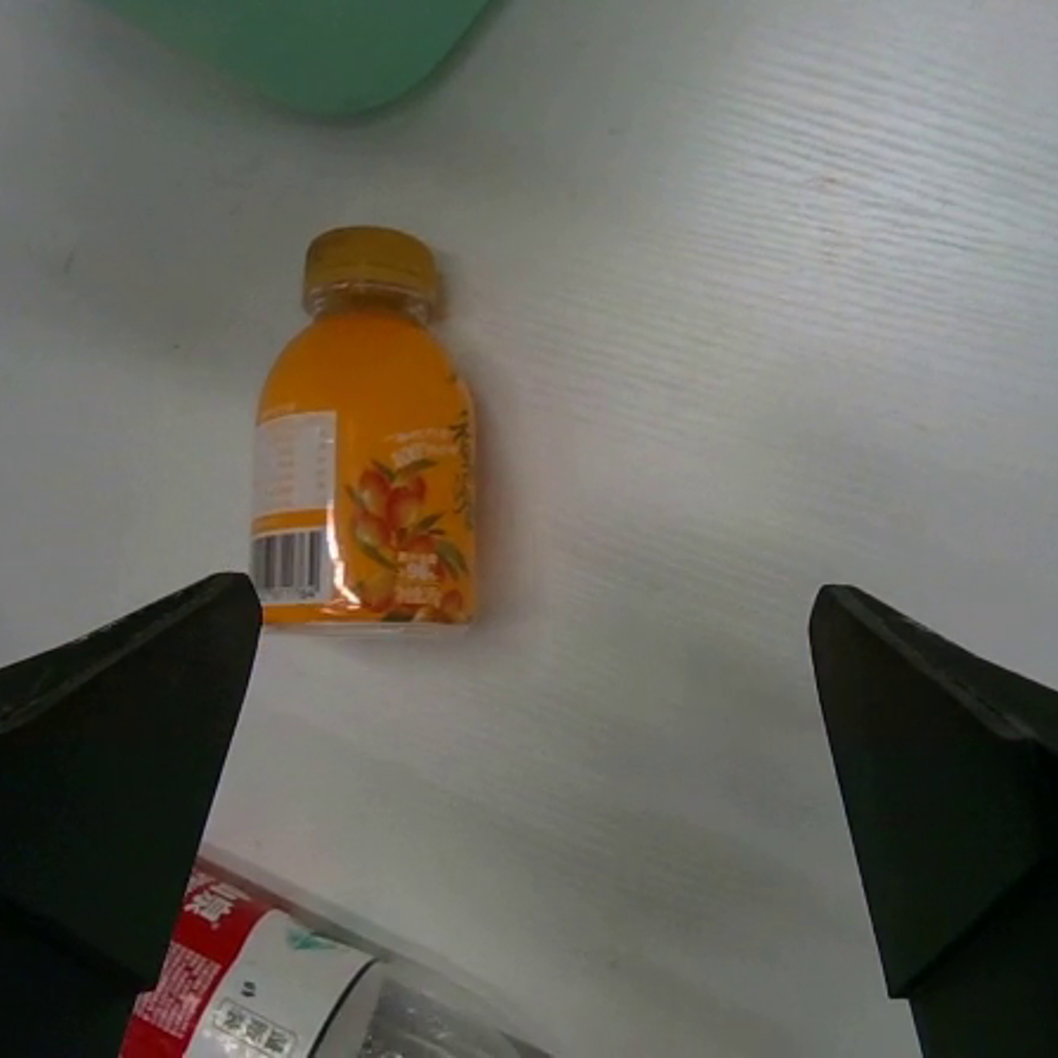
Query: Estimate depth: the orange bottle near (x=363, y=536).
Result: approximately 0.239 metres
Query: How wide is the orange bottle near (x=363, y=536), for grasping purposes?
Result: approximately 0.059 metres
